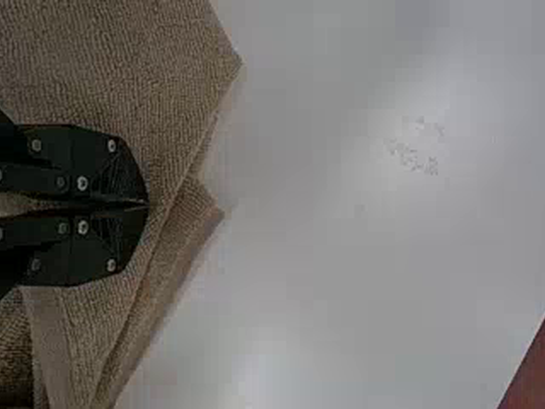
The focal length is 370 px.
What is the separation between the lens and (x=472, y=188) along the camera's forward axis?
363mm

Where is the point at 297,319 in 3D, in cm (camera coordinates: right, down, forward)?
(1.9, 8.9, 28.6)

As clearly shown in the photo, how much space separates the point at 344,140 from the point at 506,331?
1.053ft

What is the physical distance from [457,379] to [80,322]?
0.380m

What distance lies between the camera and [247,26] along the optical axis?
23.7 cm

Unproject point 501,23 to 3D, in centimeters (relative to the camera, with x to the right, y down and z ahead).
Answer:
(21.9, -17.3, 35.0)

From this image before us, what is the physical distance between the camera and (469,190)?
0.361m

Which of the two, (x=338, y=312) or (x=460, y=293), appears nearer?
(x=338, y=312)

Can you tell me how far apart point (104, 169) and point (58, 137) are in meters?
0.025

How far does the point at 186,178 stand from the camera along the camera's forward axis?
0.725ft

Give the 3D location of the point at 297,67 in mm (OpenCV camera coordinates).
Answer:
(17, -96, 257)

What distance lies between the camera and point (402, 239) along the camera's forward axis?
12.88 inches

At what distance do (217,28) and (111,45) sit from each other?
0.202 feet

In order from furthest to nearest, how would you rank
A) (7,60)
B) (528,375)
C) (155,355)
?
(528,375) > (155,355) > (7,60)

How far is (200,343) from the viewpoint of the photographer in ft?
0.823

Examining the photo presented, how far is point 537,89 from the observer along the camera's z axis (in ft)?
1.281

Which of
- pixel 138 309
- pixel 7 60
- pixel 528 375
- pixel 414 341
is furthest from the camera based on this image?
pixel 528 375

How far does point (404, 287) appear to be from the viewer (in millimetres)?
336

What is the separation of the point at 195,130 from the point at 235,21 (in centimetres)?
7.7

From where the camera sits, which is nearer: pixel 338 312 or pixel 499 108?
pixel 338 312

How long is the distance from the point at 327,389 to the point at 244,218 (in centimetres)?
16.9

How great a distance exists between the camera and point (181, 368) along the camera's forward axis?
0.811 ft

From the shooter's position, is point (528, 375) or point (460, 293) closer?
point (460, 293)
